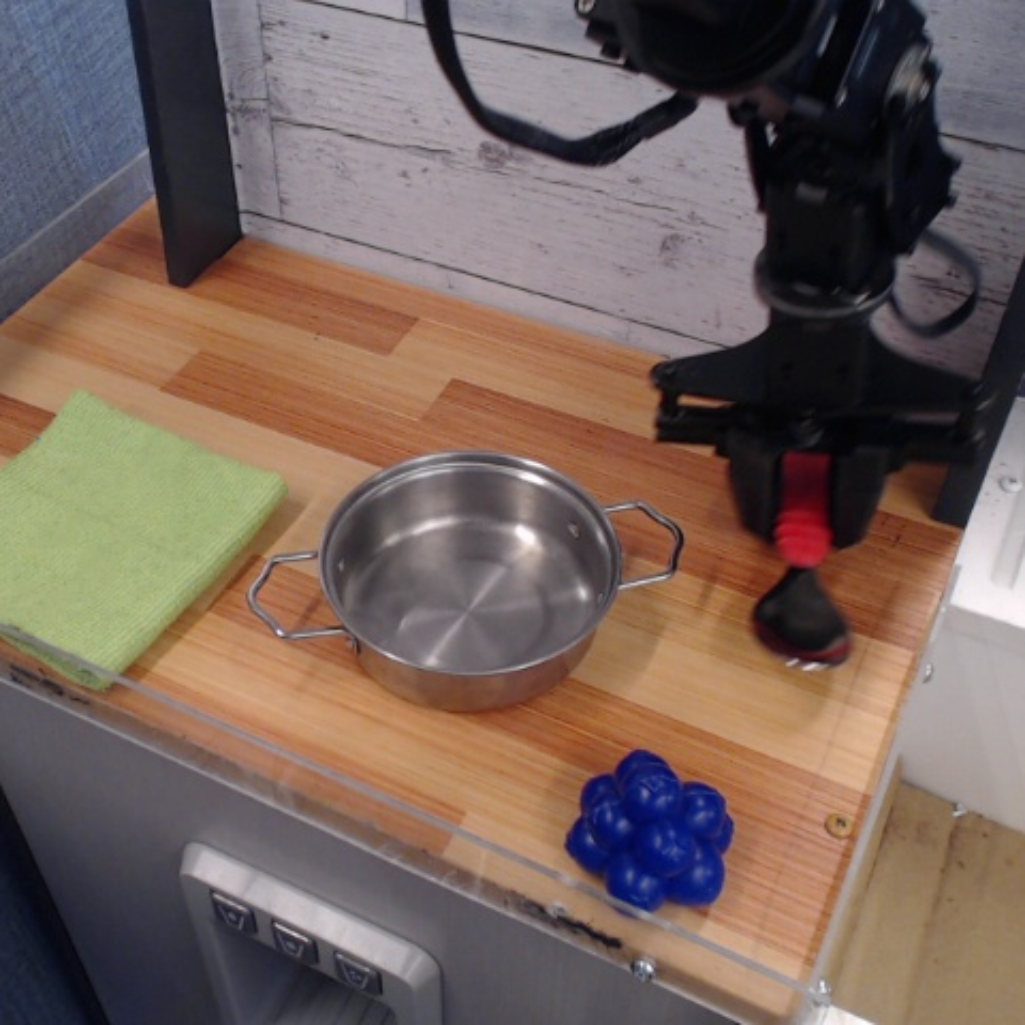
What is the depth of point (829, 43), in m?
0.30
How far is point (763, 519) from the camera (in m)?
0.45
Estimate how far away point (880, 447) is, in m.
0.41
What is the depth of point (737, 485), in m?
0.44
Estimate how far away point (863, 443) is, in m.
0.41
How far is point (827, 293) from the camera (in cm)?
37.5
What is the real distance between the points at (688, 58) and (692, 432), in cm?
18.7
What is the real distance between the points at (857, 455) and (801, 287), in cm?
6.7
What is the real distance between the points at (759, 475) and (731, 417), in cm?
2.2
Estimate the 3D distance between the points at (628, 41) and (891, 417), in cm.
17.5
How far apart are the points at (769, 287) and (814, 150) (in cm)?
4.0
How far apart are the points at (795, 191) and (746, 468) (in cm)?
10.6
